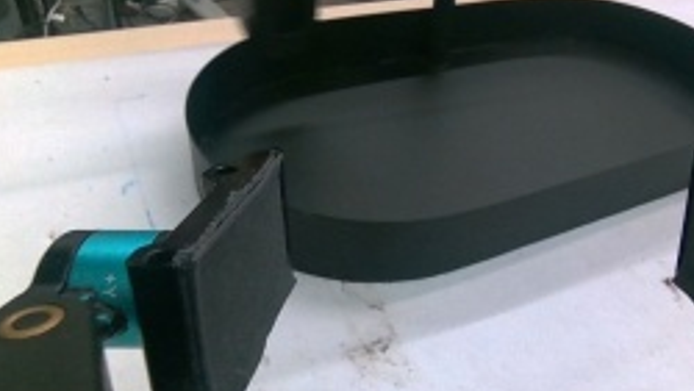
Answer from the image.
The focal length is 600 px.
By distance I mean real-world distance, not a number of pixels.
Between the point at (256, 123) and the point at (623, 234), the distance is 174 millimetres.
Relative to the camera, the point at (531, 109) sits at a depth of 315 millimetres.
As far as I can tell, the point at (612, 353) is 197 millimetres from the camera.
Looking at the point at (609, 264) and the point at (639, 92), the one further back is the point at (639, 92).
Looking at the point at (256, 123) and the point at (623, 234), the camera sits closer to the point at (623, 234).
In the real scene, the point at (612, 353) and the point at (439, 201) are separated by 94 millimetres, point to point.
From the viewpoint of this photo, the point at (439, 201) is 256 millimetres away.
